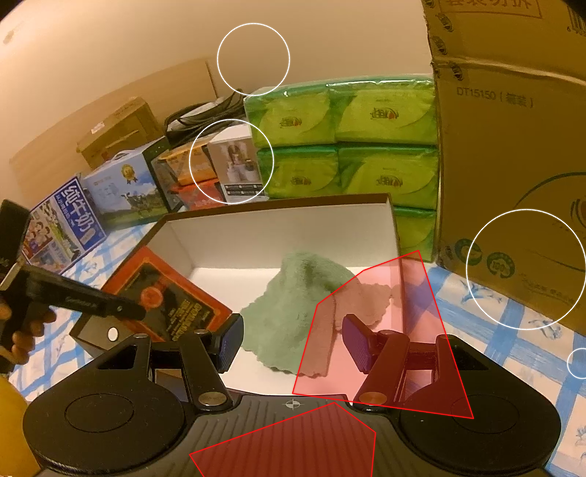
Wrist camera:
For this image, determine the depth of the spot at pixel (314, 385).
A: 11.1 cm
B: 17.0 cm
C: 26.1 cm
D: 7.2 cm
C
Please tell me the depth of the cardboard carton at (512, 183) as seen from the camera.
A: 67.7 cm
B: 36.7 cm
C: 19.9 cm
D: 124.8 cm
C
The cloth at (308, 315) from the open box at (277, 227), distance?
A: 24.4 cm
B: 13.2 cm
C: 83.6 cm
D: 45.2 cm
B
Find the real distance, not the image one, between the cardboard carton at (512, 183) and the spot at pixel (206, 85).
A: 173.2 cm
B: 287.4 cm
A
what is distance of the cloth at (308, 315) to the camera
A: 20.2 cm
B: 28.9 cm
B
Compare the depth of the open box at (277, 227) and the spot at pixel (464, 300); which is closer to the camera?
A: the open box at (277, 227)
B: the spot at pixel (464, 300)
B
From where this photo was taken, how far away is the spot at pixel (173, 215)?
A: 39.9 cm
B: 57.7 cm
A
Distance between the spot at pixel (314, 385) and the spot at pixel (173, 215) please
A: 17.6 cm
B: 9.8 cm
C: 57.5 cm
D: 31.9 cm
D
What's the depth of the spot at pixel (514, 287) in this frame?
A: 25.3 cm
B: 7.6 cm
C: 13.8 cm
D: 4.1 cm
A
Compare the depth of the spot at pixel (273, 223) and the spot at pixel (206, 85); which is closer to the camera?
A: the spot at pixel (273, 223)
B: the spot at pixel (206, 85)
A
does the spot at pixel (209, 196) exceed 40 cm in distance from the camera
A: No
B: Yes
B
